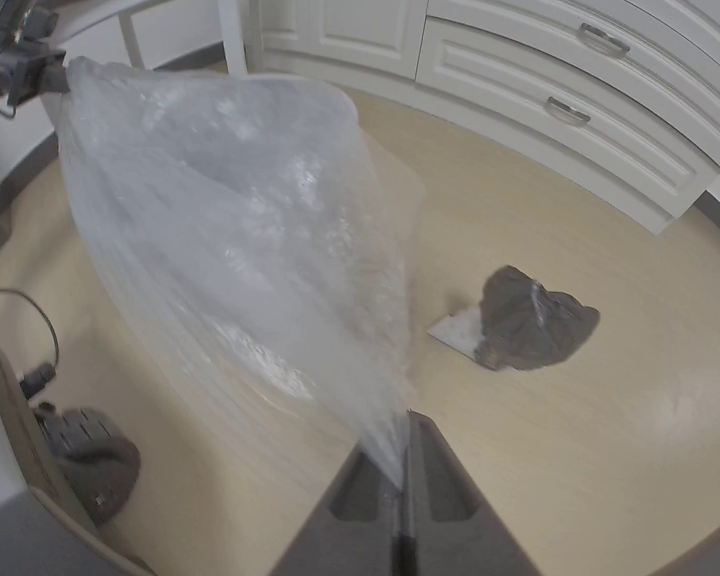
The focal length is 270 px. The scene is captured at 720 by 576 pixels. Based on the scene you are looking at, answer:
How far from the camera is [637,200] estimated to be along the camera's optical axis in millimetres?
442

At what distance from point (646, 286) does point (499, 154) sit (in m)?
0.471

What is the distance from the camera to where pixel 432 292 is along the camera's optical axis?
0.377 metres

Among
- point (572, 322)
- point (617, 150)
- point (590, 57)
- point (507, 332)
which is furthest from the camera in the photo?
point (617, 150)

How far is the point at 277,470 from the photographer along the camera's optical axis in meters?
0.266

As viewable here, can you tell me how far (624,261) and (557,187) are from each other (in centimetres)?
23.6

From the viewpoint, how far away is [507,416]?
28.8 cm

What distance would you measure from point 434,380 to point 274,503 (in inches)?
9.20

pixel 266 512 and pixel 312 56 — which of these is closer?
pixel 266 512

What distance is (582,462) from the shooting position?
0.246 meters

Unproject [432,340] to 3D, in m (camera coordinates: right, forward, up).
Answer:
(0.094, 0.341, -0.069)

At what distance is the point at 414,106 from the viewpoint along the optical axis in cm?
68.2

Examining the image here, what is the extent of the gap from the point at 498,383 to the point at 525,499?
15.1 centimetres

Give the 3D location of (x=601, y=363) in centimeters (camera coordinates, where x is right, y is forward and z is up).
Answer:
(36.8, 31.2, -12.2)

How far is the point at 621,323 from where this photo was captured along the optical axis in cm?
34.3

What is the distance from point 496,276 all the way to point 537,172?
1.752 ft

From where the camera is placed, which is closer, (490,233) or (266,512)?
(266,512)

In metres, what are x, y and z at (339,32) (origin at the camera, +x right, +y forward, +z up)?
(-0.086, 0.606, 0.743)

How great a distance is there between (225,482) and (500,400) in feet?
1.119

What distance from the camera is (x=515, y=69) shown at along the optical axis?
43.7 cm

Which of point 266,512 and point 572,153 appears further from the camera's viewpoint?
point 572,153

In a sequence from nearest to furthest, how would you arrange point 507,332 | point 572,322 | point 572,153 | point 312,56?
point 572,322 → point 507,332 → point 572,153 → point 312,56

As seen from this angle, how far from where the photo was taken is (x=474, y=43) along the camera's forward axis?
0.447m
